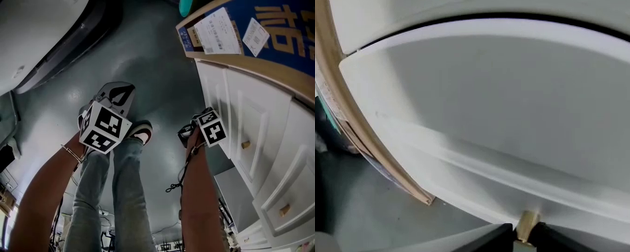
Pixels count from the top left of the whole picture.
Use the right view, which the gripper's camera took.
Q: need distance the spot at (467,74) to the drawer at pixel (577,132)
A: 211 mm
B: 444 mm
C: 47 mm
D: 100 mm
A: C
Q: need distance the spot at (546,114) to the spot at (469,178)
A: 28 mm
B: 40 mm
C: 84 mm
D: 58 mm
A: C
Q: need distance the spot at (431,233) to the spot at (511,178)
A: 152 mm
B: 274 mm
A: B
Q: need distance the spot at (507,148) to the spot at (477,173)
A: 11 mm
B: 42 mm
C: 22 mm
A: B
